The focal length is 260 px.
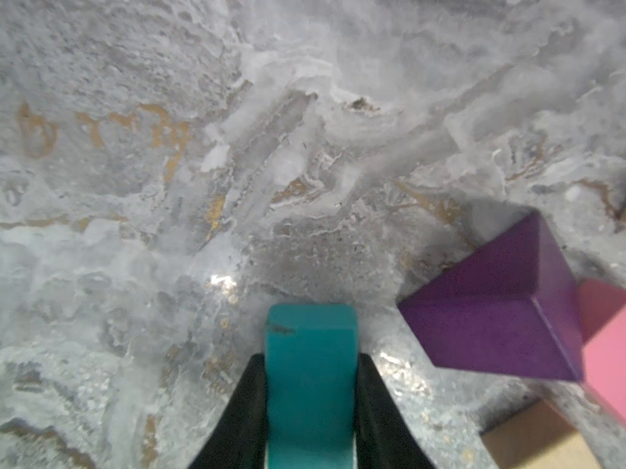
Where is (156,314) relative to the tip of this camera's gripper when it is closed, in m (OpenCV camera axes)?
(-0.059, -0.018, 0.003)

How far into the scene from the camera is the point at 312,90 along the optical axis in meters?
0.085

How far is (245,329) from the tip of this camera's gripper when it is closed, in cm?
2.9

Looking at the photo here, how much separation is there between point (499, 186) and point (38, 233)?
0.165m

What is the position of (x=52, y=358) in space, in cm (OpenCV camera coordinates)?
(-10.1, 4.5, 10.4)

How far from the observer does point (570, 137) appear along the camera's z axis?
3.46 inches

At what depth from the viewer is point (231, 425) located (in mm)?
66

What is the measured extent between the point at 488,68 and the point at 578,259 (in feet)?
0.235

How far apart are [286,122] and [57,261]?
0.096m

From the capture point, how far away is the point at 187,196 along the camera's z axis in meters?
0.092

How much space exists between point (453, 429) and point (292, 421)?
0.068 meters

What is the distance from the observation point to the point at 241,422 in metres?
0.067

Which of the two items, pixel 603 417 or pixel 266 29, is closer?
pixel 266 29

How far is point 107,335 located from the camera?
102mm

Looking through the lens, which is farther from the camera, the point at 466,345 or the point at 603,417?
the point at 603,417

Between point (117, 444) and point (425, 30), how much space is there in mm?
185

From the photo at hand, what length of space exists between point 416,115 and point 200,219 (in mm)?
82

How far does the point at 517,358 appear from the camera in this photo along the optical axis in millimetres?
77

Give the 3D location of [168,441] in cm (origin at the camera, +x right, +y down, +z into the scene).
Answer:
(-5.9, 7.8, 11.0)

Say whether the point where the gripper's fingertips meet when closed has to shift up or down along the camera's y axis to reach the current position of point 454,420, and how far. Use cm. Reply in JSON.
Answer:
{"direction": "down", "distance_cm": 2.3}

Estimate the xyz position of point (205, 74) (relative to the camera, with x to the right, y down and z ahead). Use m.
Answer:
(-0.036, -0.050, 0.085)

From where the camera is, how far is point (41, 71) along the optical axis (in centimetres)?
8.5

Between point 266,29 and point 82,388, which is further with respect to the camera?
point 82,388

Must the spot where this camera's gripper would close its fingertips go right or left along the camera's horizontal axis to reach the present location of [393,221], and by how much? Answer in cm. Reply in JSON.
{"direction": "right", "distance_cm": 2.9}

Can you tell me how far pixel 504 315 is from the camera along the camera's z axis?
0.238ft
